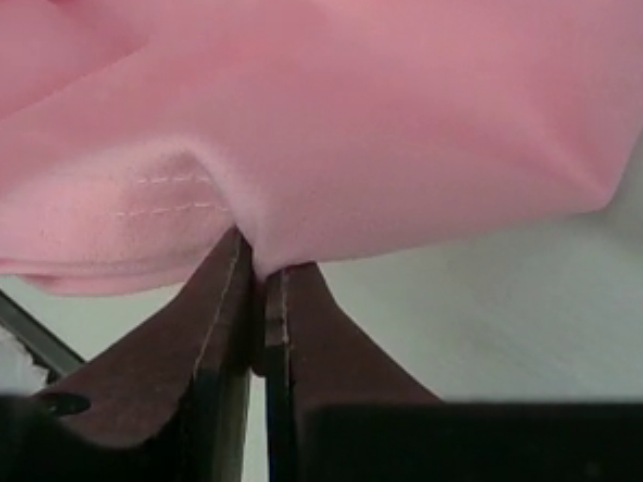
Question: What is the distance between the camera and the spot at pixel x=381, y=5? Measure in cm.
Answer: Approximately 20.5 cm.

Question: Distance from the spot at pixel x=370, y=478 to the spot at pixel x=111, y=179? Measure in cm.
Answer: Approximately 13.2 cm.

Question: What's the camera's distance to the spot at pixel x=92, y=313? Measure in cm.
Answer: Approximately 32.1 cm.

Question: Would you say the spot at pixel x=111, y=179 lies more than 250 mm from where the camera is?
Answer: No.

